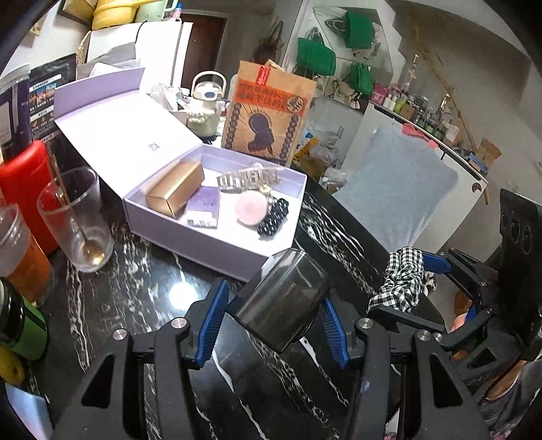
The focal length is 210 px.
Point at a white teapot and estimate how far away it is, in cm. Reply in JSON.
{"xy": [205, 108], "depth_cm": 46.3}
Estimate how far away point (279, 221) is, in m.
0.316
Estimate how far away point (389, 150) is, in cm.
76.3
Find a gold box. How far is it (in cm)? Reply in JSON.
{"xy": [175, 191], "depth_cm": 27.1}
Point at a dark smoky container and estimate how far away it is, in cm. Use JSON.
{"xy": [283, 300], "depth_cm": 8.3}
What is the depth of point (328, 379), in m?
0.179
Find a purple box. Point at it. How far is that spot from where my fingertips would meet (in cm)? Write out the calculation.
Where the fingertips would meet: pixel (270, 283), depth ≈ 13.1 cm
Purple box: pixel (202, 208), depth ≈ 29.9 cm
Ahead = object depth - fingertip depth = 29.9 - 13.1 = 16.8 cm
Right of the fingertips ≈ -10.2 cm
Down from the fingertips ≈ -6.6 cm
Straight-line distance = sqrt(ahead^2 + right^2 + down^2) = sqrt(16.8^2 + (-10.2)^2 + (-6.6)^2) = 20.7 cm
